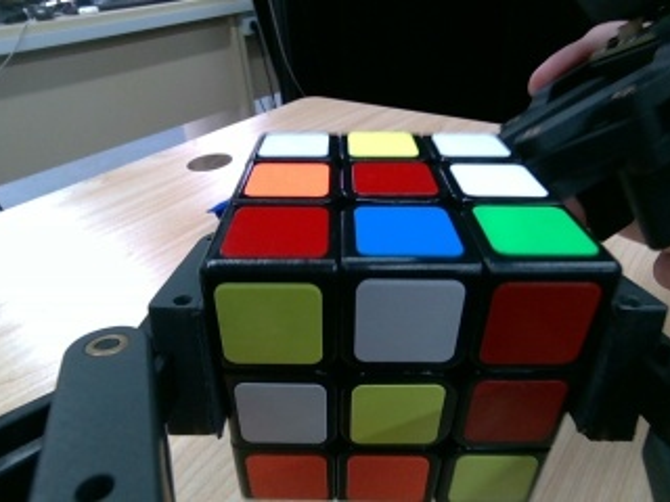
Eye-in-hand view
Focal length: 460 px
**Question:** Give me the range from the camera to the cube at pixel (394, 304). Answer in meters. A rough figure will do.
**Answer:** The cube at pixel (394, 304) lies at roughly 0.07 m from the camera.

**Question:** Can you tell how far the spot at pixel (614, 247) is from the camera in meters? A rough figure will do.
**Answer:** The distance from the camera to the spot at pixel (614, 247) is 0.31 m.

**Question:** Please report the distance between the lens and the spot at pixel (124, 293). Answer in meters. A rough figure will do.
**Answer:** In camera coordinates, the spot at pixel (124, 293) has a depth of 0.31 m.

**Question:** depth of the spot at pixel (42, 32)
Answer in meters. A rough figure will do.
**Answer:** The spot at pixel (42, 32) lies at roughly 1.28 m from the camera.

